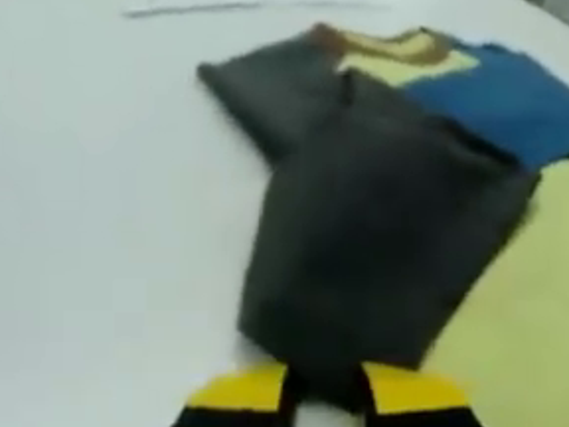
### depth of the dark grey sleeve located at (378, 230)
No need to be exact.
6 inches

### Which would the camera see as farther away: the spot at (558, 139) or the spot at (550, 424)?
the spot at (558, 139)

### What is the depth value of the spot at (107, 84)? No need to be exact.
10 inches

### Checking: how far is the spot at (14, 382) from my camera right now? No need to be exact.
4 inches

### Is the spot at (157, 327) less than 9 inches away from where the picture was taken? Return a boolean.
true

### the spot at (236, 202) vs the spot at (196, 103), which is further away
the spot at (196, 103)

### How far is the dark grey sleeve located at (378, 230) away from the spot at (236, 202)? No need to be exact.
3 inches

### I want to know how far the spot at (550, 424) is from the spot at (196, 103). No need to be exact.
9 inches

